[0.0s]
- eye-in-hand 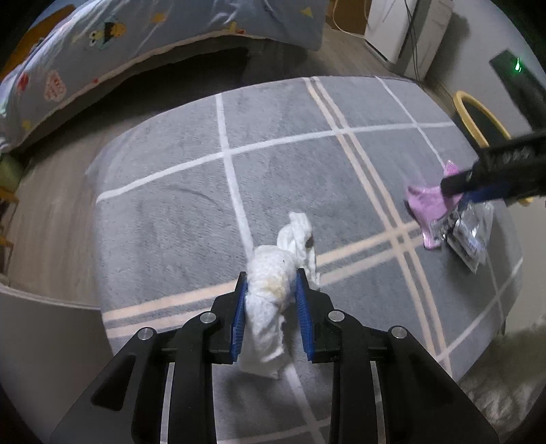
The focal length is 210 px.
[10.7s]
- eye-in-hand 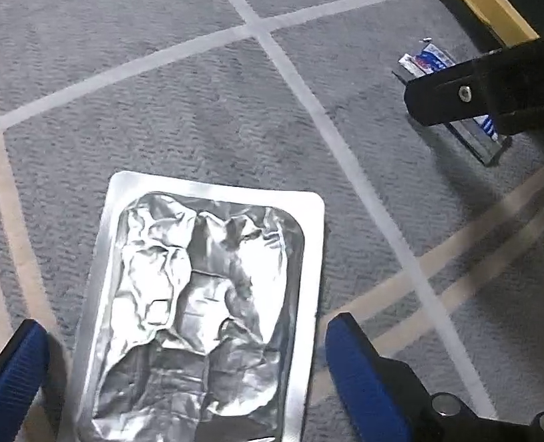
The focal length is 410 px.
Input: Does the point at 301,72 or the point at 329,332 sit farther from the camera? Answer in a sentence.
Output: The point at 301,72 sits farther back.
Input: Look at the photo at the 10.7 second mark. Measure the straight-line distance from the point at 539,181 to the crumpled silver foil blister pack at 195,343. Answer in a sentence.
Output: It comes to 16.5 centimeters.
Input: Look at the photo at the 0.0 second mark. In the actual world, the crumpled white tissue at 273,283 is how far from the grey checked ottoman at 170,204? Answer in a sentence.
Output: I'd say 12.0 centimeters.
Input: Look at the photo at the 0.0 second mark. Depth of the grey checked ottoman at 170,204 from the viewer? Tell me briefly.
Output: 16.6 centimeters.
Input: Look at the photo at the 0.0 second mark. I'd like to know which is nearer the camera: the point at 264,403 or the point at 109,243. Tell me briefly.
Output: The point at 264,403, it seems.
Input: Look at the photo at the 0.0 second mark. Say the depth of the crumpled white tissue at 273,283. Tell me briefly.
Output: Estimated at 10.1 centimeters.
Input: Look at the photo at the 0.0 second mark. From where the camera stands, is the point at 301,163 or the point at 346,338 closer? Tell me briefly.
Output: the point at 346,338
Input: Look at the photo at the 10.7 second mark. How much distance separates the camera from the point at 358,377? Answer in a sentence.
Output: It's about 9.7 centimeters away.
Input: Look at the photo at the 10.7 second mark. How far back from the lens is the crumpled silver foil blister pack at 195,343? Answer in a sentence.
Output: The crumpled silver foil blister pack at 195,343 sits about 11.6 centimeters away.
